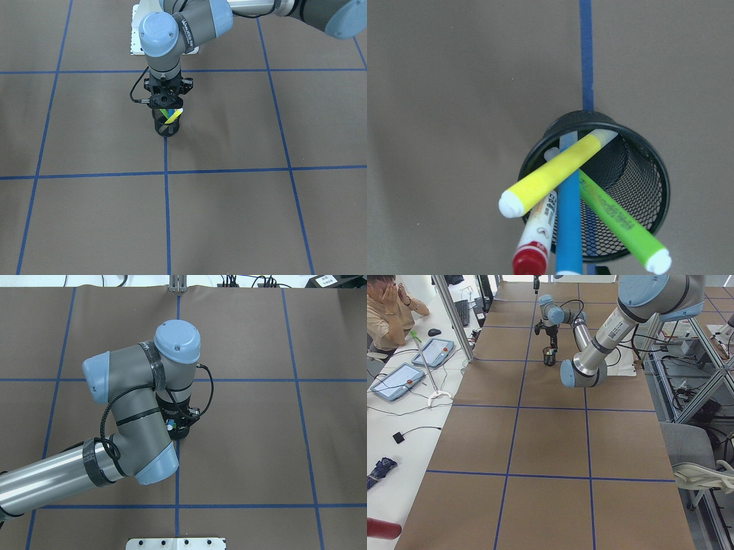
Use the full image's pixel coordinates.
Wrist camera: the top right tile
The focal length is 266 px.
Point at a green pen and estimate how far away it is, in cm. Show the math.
Location: (619, 221)
Edges: (611, 230), (629, 214)
Apparent size = √((629 − 611)² + (230 − 214)²) = 24 px
True size ≈ 1.5 cm
Depth = focal length × true size / apparent size = 266 × 1.5 / 24 = 16.6 cm
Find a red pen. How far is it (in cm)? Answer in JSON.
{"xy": [534, 253], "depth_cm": 11.6}
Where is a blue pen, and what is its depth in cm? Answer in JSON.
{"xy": [569, 223], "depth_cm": 15.8}
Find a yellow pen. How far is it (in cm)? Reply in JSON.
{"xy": [552, 174], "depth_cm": 15.8}
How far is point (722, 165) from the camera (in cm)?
24.2
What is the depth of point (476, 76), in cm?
24.1
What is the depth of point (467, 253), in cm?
28.0
